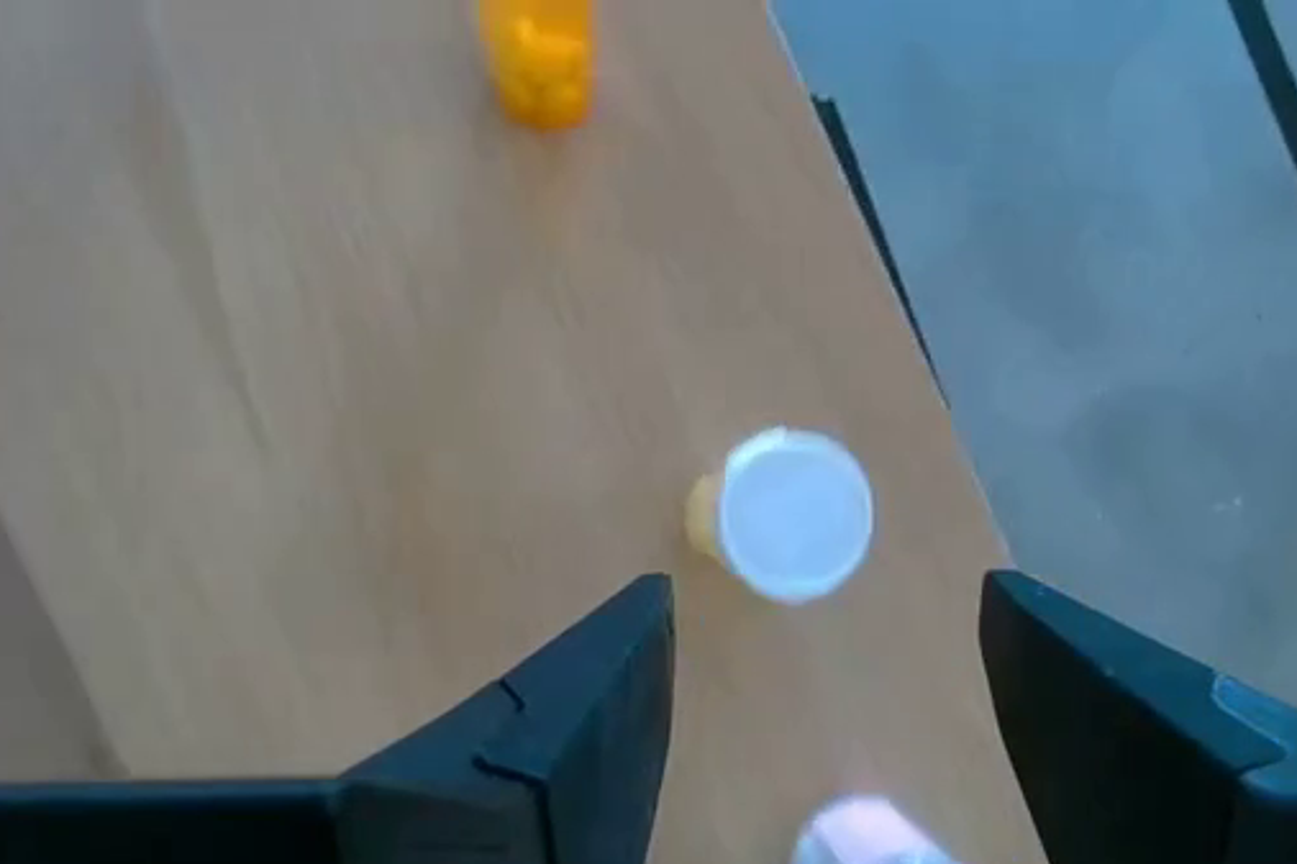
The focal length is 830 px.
More than 7 cm wide: is that true of the white-capped bottle located at (x=795, y=516)?

no

The white-capped bottle located at (x=795, y=516) is how far from the camera? A rough figure will do.

I'd say 13 cm.

